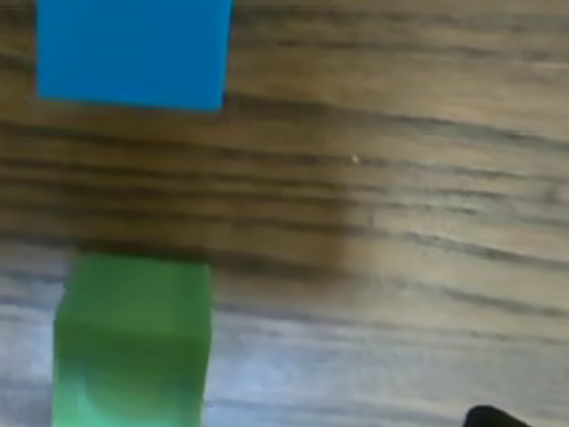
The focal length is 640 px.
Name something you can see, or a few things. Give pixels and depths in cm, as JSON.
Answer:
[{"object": "blue plastic cube", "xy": [135, 0], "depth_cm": 8.4}, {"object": "green plastic cube", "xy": [135, 351], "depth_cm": 10.0}]

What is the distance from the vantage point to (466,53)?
0.120 meters

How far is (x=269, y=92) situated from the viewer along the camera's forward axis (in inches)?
4.60

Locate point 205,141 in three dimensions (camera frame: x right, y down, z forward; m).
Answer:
(-0.015, -0.013, 0.118)

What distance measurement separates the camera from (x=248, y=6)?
0.112 meters

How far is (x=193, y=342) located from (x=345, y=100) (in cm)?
5.1

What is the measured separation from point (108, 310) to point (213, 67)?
0.143 ft

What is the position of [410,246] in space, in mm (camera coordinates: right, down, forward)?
(23, 7, 130)

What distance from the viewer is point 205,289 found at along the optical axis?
11.6 centimetres

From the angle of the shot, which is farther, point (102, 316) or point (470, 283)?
point (470, 283)

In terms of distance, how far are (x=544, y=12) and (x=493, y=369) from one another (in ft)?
0.229

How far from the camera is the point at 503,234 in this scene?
13.2 centimetres

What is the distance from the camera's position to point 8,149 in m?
0.112

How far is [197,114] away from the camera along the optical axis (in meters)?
0.116

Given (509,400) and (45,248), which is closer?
(45,248)

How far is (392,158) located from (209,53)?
49 mm

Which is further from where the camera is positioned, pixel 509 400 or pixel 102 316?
pixel 509 400

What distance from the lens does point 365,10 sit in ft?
0.378
